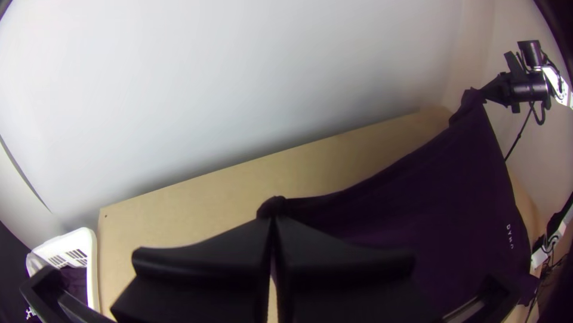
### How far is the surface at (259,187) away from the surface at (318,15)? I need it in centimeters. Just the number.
39

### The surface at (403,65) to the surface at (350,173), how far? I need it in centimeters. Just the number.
50

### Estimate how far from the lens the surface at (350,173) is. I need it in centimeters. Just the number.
39

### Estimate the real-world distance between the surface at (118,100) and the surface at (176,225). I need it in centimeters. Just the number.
28

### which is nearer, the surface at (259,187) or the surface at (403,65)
surface at (259,187)

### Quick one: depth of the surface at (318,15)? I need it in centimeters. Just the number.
36

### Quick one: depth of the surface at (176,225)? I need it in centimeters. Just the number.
32

